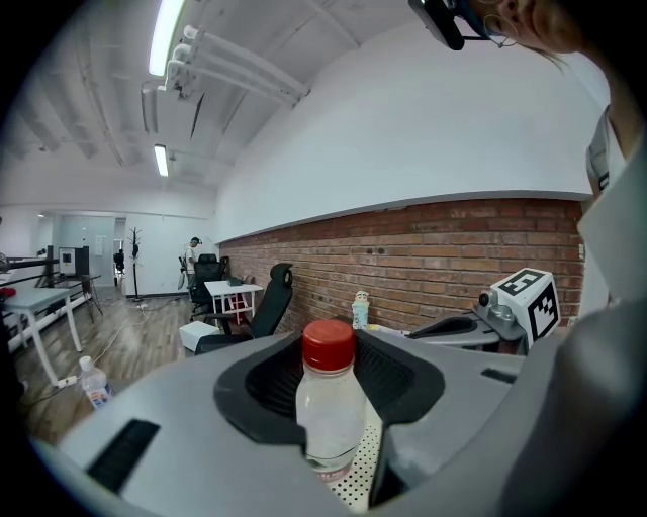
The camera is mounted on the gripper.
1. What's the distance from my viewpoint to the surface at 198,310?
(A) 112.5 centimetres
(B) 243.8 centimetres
(B)
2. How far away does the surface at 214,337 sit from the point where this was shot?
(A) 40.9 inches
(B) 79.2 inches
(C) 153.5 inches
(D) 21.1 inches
(A)
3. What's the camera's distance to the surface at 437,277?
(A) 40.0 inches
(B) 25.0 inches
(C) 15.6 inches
(B)
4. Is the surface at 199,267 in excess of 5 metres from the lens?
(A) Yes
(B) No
(B)
